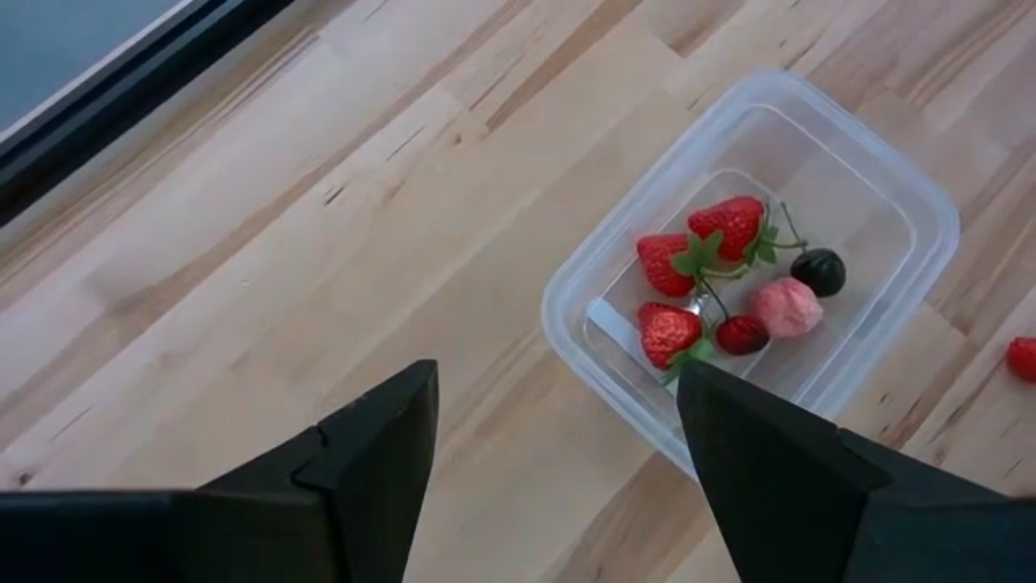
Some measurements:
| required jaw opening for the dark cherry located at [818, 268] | 1.0 inches |
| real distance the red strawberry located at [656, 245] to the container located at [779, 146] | 3.9 inches |
